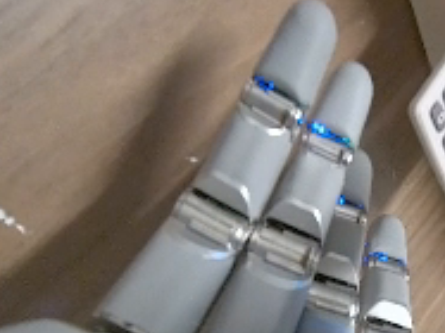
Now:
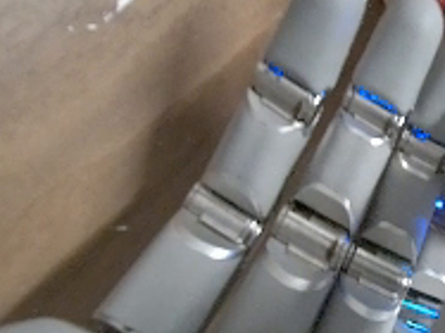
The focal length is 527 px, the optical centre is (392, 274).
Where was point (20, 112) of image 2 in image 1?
[130, 54]
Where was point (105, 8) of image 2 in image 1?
out of view
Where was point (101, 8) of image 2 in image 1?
out of view
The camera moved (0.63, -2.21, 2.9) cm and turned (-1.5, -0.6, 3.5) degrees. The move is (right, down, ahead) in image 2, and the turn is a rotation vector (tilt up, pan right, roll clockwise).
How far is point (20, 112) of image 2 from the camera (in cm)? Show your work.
Match in image 1: (130, 54)
Lens distortion: small, but non-square pixels can throw off triangulation
Depth ~ 11.0 cm
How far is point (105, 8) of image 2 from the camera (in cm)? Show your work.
Match in image 1: out of view, so can't triangulate
Depth ~ 11.6 cm
